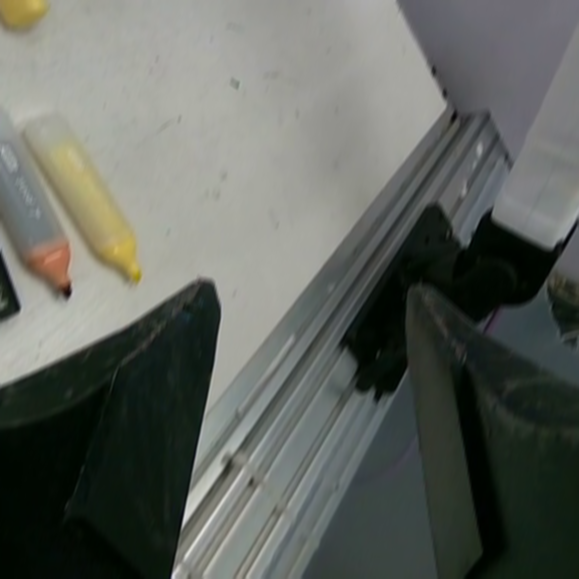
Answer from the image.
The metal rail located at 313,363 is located 31.3 cm from the end effector's fingertips.
